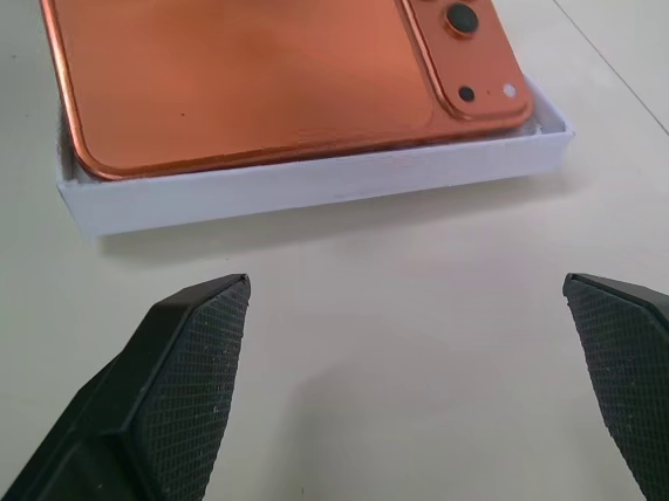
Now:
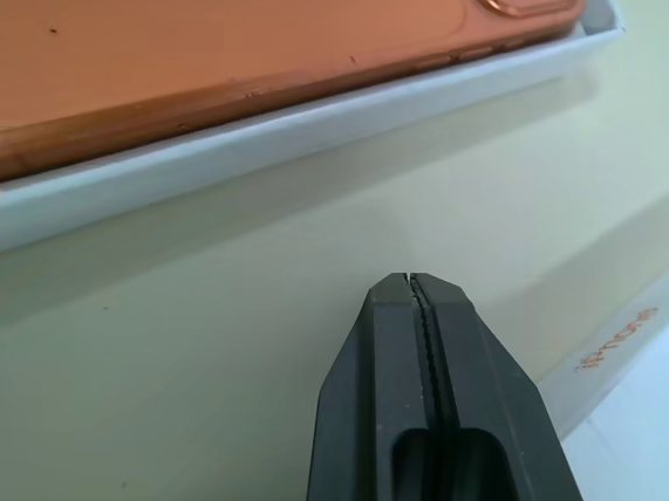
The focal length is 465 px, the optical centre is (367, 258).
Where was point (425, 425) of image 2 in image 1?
on the gripper
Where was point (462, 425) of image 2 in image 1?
on the gripper
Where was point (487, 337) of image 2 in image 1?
on the gripper
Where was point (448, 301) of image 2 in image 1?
on the gripper
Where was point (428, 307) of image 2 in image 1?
on the gripper
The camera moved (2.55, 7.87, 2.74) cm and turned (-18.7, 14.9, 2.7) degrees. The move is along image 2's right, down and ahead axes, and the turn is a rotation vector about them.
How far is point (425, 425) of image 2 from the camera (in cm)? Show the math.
Match in image 1: it moves with the camera, so can't triangulate
Depth by eye ≈ 5.9 cm
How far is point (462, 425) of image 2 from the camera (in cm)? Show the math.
Match in image 1: it moves with the camera, so can't triangulate
Depth by eye ≈ 5.9 cm
